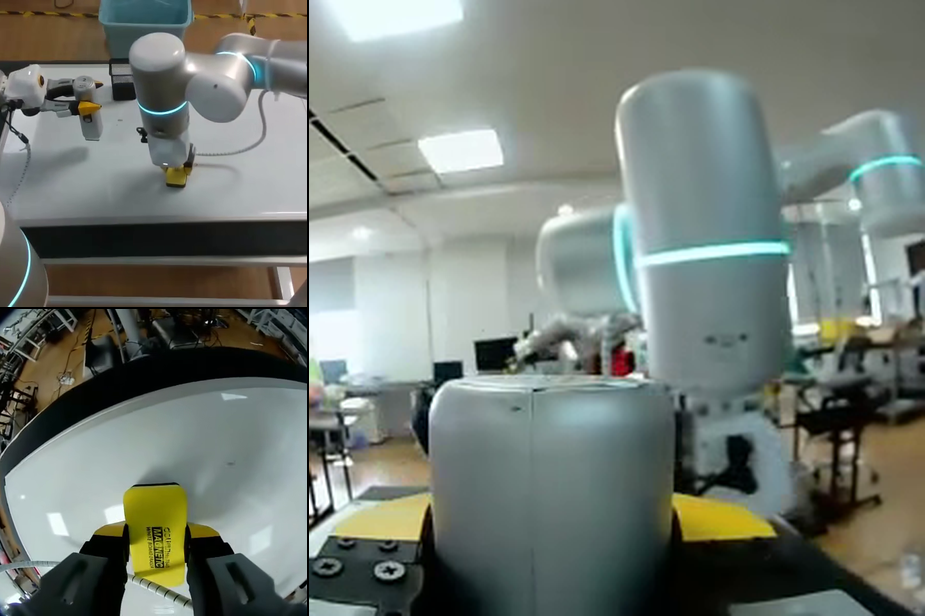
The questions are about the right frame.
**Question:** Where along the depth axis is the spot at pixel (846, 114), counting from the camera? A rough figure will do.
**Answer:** 3.1 meters.

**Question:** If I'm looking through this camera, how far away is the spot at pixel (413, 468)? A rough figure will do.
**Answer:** 3.5 meters.

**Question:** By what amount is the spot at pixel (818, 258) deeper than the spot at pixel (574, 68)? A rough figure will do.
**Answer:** 2.1 meters.

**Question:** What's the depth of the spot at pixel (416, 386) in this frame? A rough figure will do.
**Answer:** 4.4 meters.

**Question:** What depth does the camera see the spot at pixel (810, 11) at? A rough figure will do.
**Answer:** 1.8 meters.

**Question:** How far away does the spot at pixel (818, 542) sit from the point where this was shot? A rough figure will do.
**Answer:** 1.7 meters.

